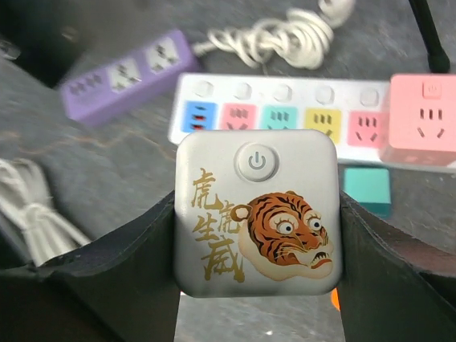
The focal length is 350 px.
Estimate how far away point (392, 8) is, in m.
0.373
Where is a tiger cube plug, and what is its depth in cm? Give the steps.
Position in the image: (258, 238)
Opposite edges: (256, 130), (258, 296)
Size in the image = sqrt((258 - 256)^2 + (296 - 130)^2) = 166 px
Actual size: about 5.4 cm
Depth = focal length * actual size / size in the image = 350 * 5.4 / 166 = 11.4 cm
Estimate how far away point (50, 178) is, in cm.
41.4
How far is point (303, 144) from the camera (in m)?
0.118
